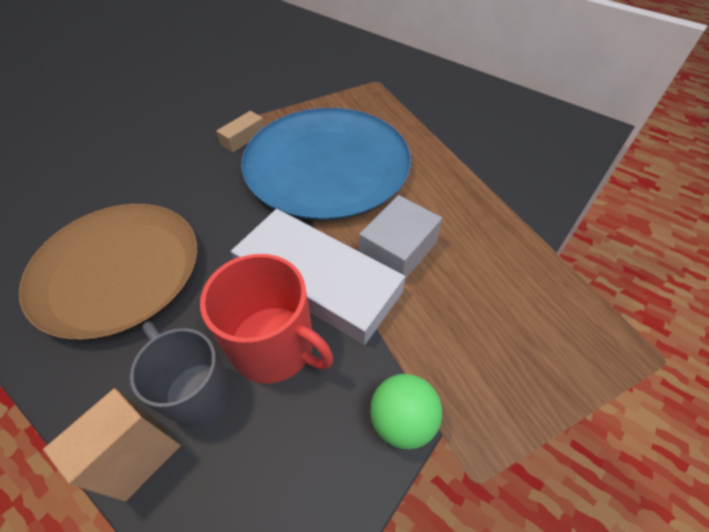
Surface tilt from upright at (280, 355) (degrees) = 1 degree
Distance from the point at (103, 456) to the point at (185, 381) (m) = 0.120 metres
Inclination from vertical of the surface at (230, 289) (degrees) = 1 degree
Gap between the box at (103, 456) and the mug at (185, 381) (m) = 0.007 metres
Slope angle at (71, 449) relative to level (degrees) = 0 degrees
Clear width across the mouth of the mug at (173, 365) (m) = 0.068 metres
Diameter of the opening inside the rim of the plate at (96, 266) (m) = 0.201 metres
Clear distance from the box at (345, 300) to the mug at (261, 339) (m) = 0.008 metres
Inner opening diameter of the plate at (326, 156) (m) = 0.252 metres
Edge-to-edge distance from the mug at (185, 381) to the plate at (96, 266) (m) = 0.029 metres
